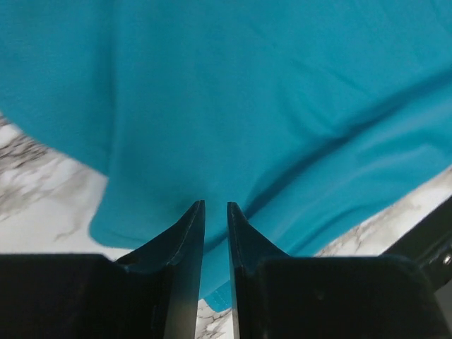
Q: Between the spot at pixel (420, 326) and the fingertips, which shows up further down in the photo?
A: the spot at pixel (420, 326)
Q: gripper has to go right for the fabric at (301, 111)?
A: yes
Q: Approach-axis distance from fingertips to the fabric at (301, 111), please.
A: approx. 7 centimetres
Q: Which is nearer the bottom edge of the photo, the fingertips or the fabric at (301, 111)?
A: the fingertips
